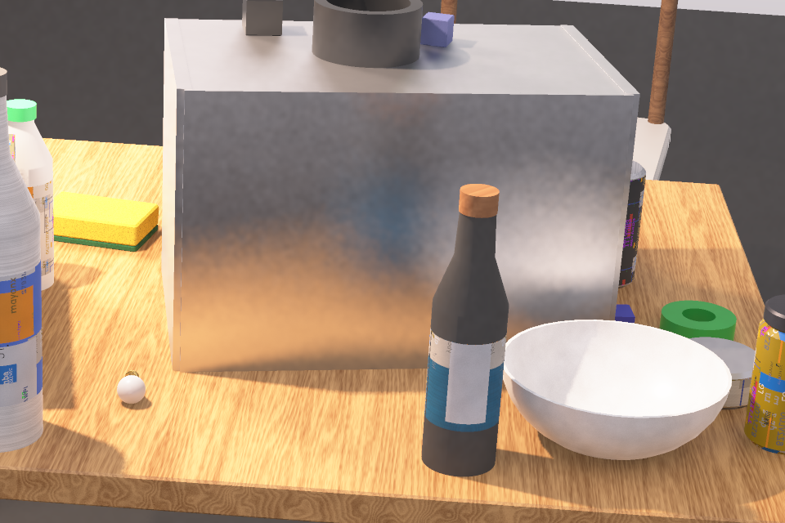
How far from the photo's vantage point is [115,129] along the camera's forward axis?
4.46 metres

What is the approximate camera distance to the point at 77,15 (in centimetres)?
546.0

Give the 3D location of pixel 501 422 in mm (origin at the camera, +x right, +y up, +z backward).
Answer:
(92, -137, -1545)

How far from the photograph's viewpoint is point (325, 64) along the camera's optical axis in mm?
1604

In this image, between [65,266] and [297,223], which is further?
[65,266]

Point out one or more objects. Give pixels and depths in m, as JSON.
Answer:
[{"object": "bottle", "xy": [467, 346], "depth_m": 1.409}]

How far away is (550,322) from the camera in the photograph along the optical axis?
164.0 cm

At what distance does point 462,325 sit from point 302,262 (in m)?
0.23

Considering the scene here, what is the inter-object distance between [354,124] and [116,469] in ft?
1.15

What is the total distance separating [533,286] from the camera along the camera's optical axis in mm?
1624

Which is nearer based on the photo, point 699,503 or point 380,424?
point 699,503

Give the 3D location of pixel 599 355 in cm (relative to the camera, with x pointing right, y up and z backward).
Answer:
(18.1, -8.3, -159.7)

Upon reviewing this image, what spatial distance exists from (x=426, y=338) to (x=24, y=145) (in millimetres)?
418

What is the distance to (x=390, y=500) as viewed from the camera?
141.9 centimetres

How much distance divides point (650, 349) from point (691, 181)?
281.0cm

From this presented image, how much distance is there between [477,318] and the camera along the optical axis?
1401mm

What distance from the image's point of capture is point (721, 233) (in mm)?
2010
